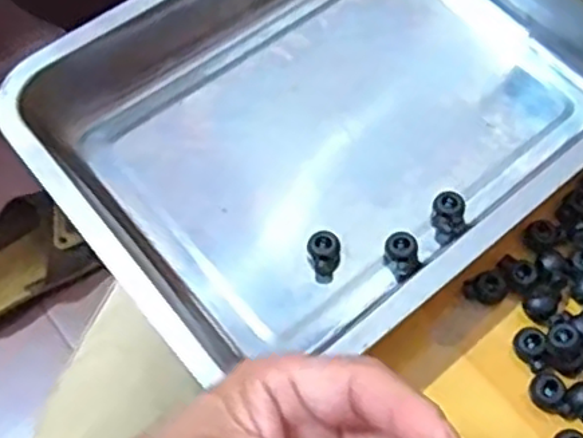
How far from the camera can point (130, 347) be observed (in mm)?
437

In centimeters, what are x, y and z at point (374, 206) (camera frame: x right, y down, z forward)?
(4.7, -0.7, 43.1)

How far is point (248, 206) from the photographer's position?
17.27 inches

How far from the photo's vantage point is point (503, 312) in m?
0.394

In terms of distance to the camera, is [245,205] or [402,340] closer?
[402,340]

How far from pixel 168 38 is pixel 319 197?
0.134 meters

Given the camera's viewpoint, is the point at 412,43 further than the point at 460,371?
Yes

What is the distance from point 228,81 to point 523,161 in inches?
7.31

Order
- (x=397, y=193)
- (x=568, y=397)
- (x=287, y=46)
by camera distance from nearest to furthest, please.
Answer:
(x=568, y=397), (x=397, y=193), (x=287, y=46)

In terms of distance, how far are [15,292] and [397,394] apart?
77.2cm

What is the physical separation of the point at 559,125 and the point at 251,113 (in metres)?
0.185

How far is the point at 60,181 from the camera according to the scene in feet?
1.309

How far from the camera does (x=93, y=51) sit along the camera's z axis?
44.5cm

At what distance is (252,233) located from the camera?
431mm

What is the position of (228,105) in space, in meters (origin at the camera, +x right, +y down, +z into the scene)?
(-0.038, -0.069, 0.472)

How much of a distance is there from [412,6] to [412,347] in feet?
0.752

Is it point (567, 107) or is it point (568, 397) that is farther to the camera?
point (567, 107)

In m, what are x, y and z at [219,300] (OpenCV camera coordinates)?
(-0.037, 0.043, 0.409)

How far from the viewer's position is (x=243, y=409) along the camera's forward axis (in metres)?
0.253

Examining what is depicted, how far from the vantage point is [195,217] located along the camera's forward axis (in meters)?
0.439

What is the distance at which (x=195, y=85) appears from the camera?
0.475 m

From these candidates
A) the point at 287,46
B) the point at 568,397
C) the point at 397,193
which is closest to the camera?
the point at 568,397

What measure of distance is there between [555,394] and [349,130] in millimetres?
188
